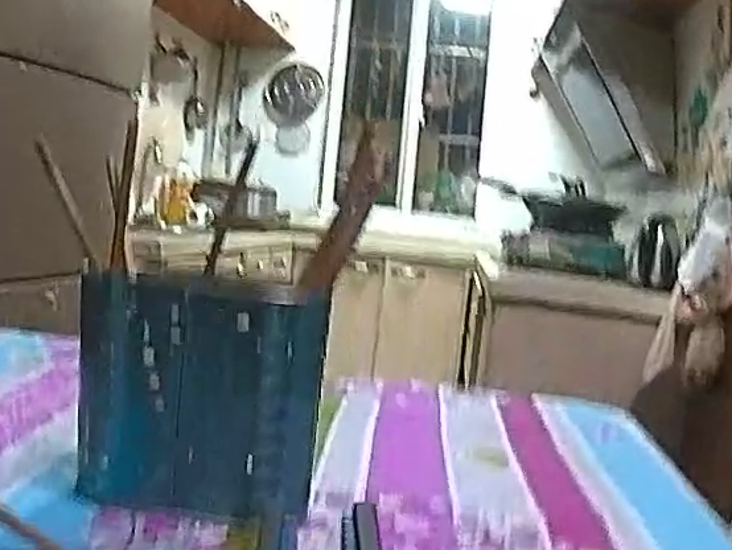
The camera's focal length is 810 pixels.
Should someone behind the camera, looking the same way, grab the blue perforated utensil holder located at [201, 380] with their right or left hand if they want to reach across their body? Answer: right
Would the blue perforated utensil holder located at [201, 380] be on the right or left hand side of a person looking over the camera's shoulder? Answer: left
